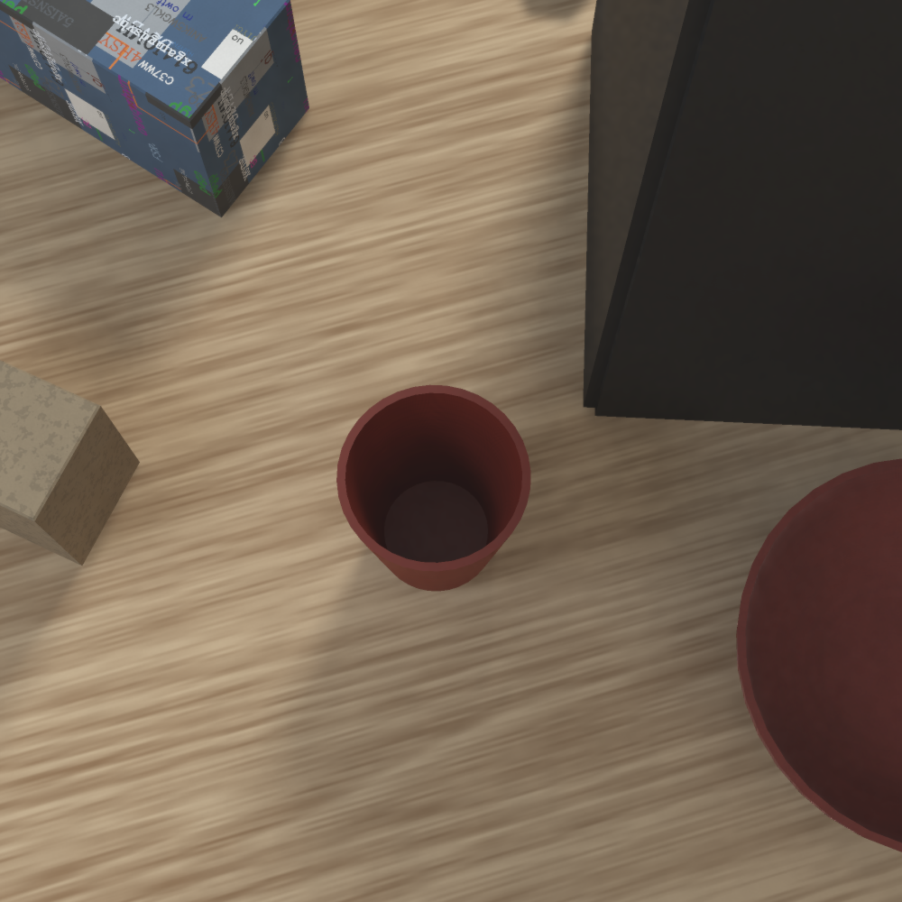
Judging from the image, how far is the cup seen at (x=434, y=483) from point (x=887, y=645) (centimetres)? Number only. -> 18.6
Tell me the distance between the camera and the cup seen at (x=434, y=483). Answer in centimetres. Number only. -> 57.8
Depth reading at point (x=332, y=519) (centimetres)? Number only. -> 57.8
